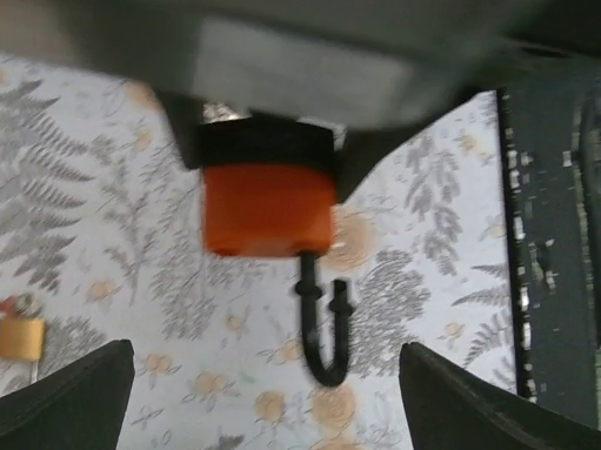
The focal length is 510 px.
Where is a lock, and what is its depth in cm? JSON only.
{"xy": [20, 334], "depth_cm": 31.9}
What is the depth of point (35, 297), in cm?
33.4
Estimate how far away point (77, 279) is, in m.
0.336
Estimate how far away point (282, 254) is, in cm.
16.7
